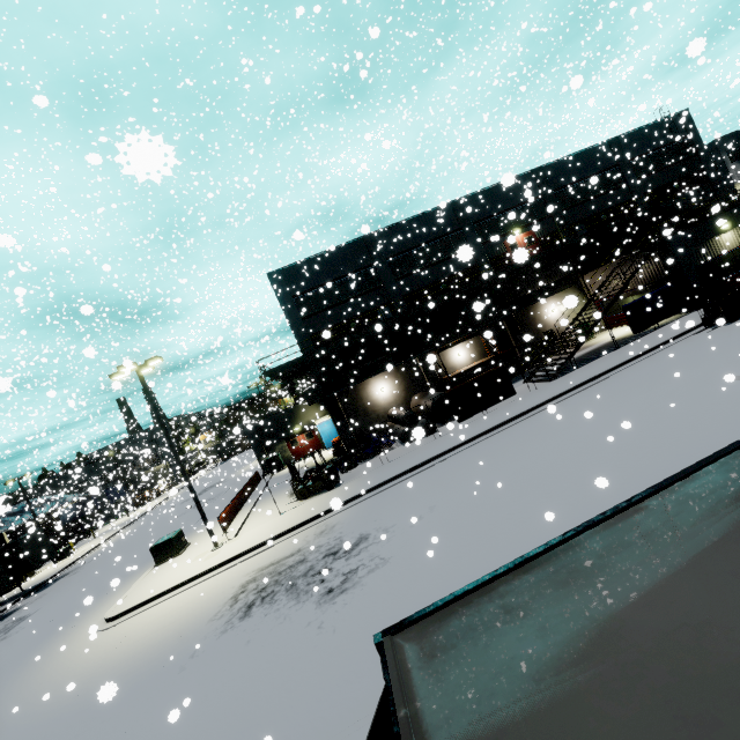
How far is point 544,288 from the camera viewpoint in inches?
1174

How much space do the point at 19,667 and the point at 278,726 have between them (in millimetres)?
16437

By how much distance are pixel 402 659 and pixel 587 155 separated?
41407 millimetres

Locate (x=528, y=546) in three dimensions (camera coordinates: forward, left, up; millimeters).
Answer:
(8586, -3689, -4092)

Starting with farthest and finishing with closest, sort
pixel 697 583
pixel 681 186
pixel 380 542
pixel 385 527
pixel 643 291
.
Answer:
1. pixel 681 186
2. pixel 643 291
3. pixel 385 527
4. pixel 380 542
5. pixel 697 583

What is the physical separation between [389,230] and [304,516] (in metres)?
22.5

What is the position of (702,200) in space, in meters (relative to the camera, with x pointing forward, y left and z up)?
(33.31, -29.93, 15.25)

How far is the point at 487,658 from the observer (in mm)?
1741

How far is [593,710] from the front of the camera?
4.42 feet

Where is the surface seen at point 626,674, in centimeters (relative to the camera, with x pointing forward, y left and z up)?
(141, -98, -116)

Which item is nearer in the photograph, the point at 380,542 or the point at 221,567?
the point at 380,542

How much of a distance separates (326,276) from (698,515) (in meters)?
28.6

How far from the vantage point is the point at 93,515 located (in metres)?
61.9

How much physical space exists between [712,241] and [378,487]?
2709 centimetres

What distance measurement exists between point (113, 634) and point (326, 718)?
12.8 meters

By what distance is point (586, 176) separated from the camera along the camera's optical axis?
32406 millimetres

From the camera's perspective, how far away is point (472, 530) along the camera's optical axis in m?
10.3

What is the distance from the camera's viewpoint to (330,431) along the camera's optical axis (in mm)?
34281

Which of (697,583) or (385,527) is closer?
(697,583)

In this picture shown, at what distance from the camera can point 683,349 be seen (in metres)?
17.6

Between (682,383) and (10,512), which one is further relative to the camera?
(10,512)

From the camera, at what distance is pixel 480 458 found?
15445 millimetres

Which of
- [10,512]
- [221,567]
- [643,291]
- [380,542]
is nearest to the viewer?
[380,542]
